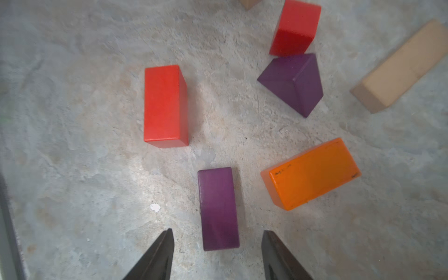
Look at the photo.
In the photo, does the red cube located at [294, 26] lie right or left of the flat purple brick located at [218, 208]?
A. left
B. right
B
Would moving the gripper ahead by 0.2 m carry its fingertips past the red cube located at [294, 26]?
A. No
B. Yes
B
What sideways direction in this view does the red block located at [164, 106] need to be moved for it to be in line with the gripper?
A. right
B. left
A
For a robot that picked up the orange block located at [313, 173], which way would it carry it to reach the flat purple brick located at [218, 208], left or right in the frame?
A. left
B. right
A
Direction in the image for moving the orange block located at [313, 173] to the purple wedge-shaped brick located at [294, 82]? Select up or down.
A. down
B. up
B
Select right or left: which side of the gripper is the purple wedge-shaped brick located at [294, 82] on in the image?
A. right
B. left
A
Toward the red cube located at [294, 26] in the image: is the orange block located at [313, 173] moved up or down?
A. up
B. down
A
Image question: is the red block located at [164, 106] up or down from the red cube located at [294, 26]?
A. down
B. up
A
